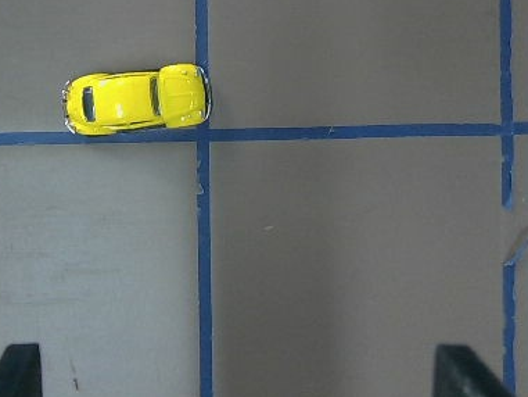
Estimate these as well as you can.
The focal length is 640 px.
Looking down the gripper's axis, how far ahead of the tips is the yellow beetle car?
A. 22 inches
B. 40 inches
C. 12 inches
C. 12 inches

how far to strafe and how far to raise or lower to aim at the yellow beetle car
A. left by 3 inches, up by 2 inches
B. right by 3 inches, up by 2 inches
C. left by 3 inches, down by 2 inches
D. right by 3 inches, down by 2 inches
A. left by 3 inches, up by 2 inches

